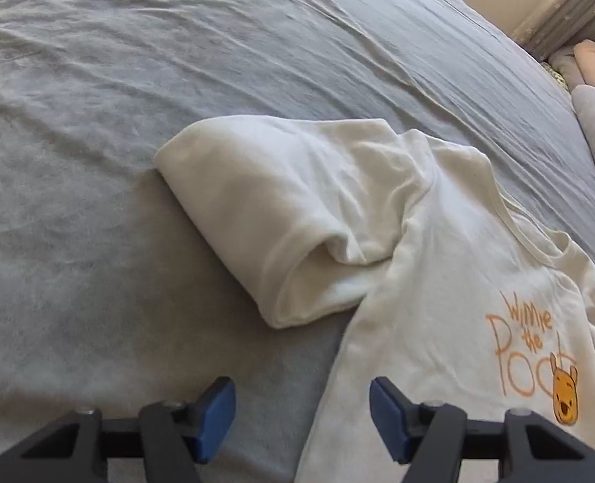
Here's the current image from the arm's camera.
| the spot at pixel (364, 181) or the spot at pixel (306, 84) in front | the spot at pixel (364, 181) |
| farther-by the spot at pixel (517, 193) vs the spot at pixel (356, 429) | 237 mm |
| camera depth of the spot at pixel (292, 390) | 175 mm |
| est. distance the spot at pixel (292, 390) to the spot at pixel (306, 84) | 249 mm |
| 3D distance between the spot at pixel (570, 46) and the spot at pixel (356, 429) | 2483 mm |
| camera-to-spot at pixel (552, 415) distance | 238 mm |
